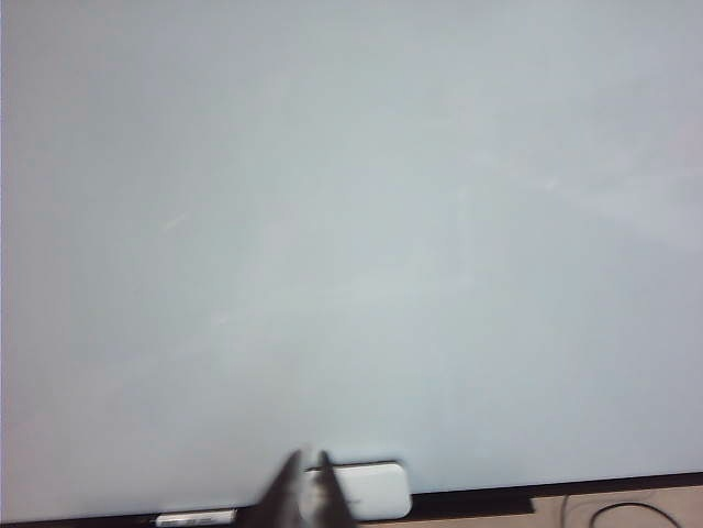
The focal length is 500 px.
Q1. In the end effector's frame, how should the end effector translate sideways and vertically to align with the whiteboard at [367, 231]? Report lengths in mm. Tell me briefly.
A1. Shift 11 mm to the right and 165 mm down.

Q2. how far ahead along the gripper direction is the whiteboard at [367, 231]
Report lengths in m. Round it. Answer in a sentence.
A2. The gripper's remaining advance to be level with the whiteboard at [367, 231] is 0.40 m.

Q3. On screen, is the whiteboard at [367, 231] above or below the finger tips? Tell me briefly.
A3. In the image, the whiteboard at [367, 231] is above the finger tips.

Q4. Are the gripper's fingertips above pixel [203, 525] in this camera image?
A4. Yes.

